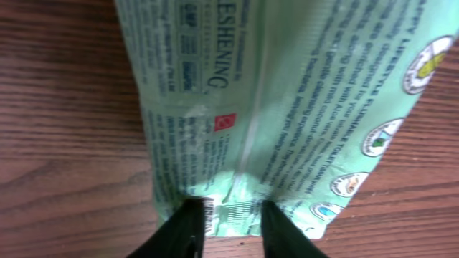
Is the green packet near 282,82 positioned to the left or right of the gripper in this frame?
right
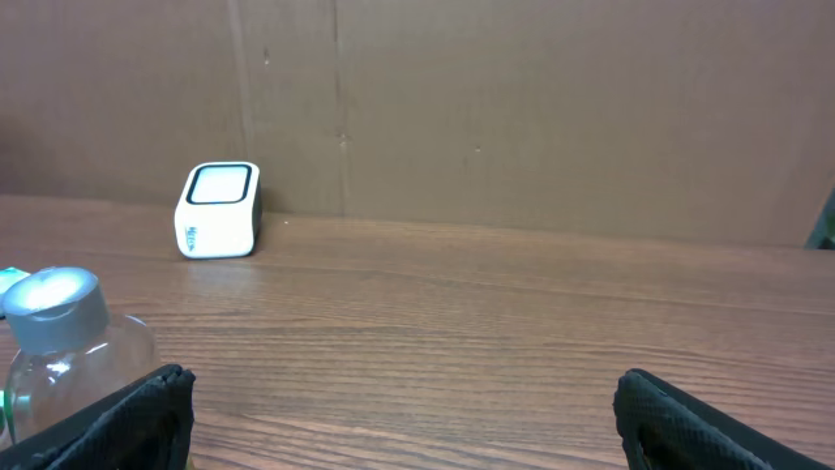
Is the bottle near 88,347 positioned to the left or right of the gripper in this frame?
left
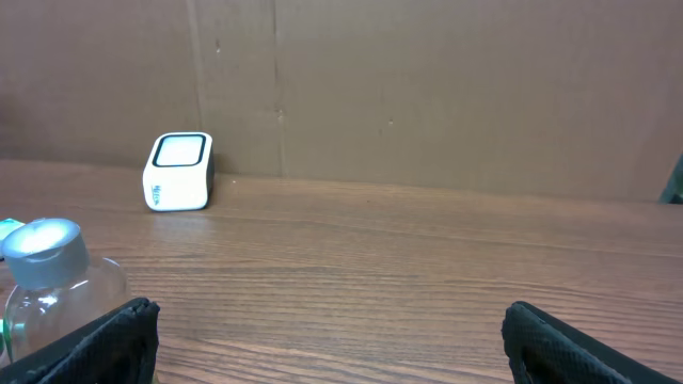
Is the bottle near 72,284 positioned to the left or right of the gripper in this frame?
left
